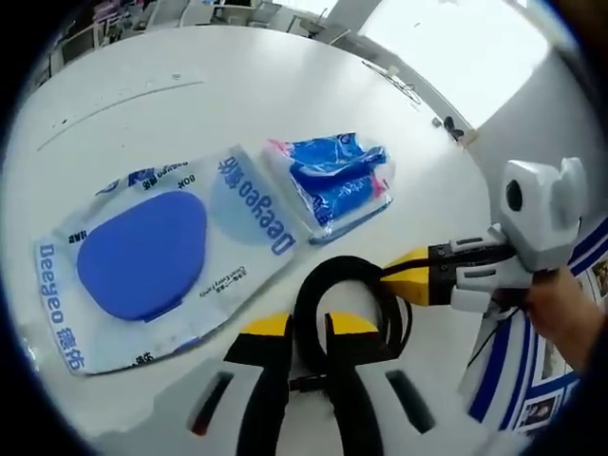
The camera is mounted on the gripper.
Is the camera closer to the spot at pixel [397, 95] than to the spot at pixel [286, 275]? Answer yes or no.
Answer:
no
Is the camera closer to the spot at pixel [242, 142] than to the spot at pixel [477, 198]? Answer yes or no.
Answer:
yes
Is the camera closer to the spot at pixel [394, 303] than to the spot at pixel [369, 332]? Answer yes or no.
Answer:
no
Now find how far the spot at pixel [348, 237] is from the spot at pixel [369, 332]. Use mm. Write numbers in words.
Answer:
one hundred six millimetres
